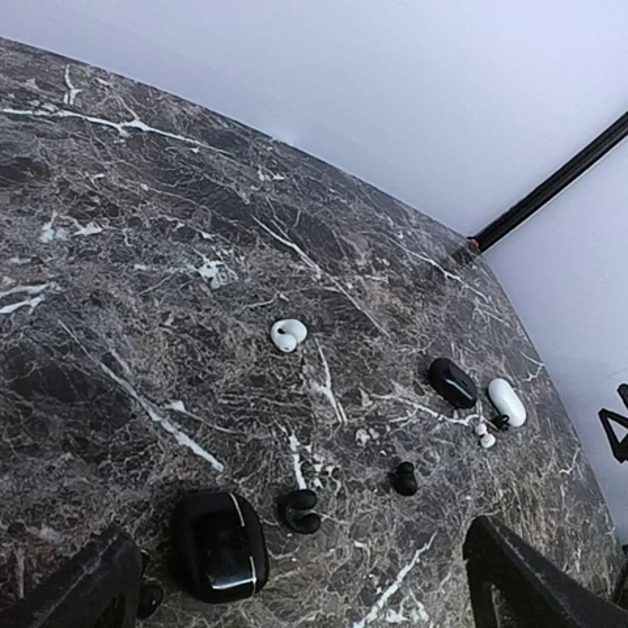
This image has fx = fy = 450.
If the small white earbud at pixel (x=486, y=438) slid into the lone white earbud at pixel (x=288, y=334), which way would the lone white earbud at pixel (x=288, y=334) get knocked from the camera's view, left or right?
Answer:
left
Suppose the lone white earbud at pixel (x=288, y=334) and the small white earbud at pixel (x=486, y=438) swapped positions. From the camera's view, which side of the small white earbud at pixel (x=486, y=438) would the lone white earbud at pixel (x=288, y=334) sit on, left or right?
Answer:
right
